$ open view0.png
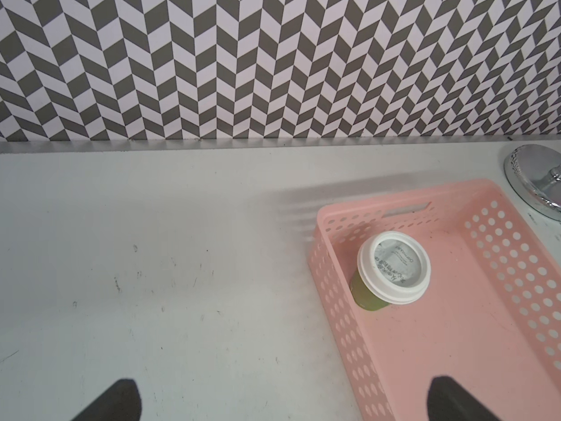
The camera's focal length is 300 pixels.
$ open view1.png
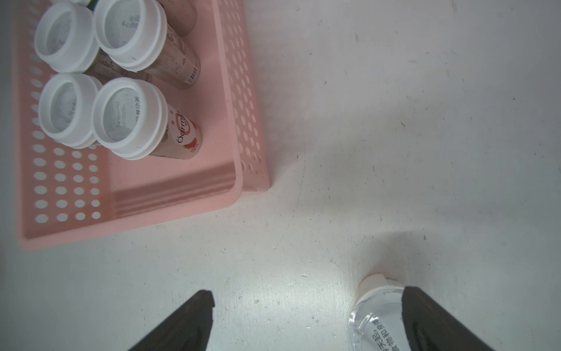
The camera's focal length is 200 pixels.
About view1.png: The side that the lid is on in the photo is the left.
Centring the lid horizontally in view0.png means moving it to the left.
